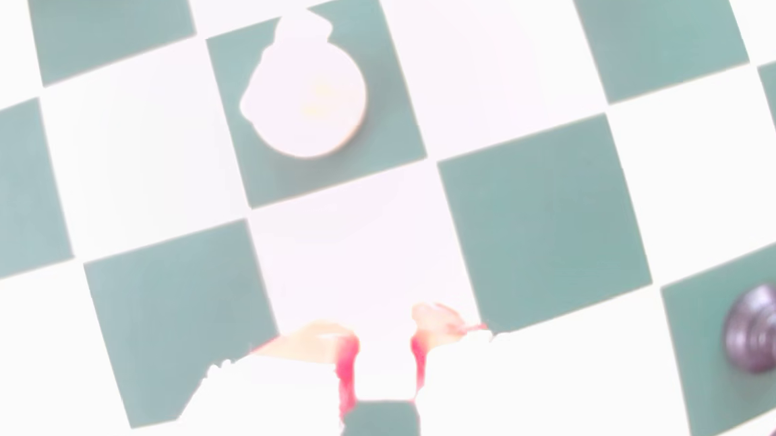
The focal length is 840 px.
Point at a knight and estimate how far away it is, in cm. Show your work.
Pixel: (306, 96)
Edges: (280, 151), (334, 43)
Span in pixels = √((334 − 280)² + (151 − 43)²) = 121 px
Actual span ≈ 2.3 cm
Distance = focal length × actual span / span in pixels = 840 × 2.3 / 121 = 16.0 cm
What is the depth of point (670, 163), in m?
0.16
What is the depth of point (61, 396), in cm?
16.2
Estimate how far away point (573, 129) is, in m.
0.16
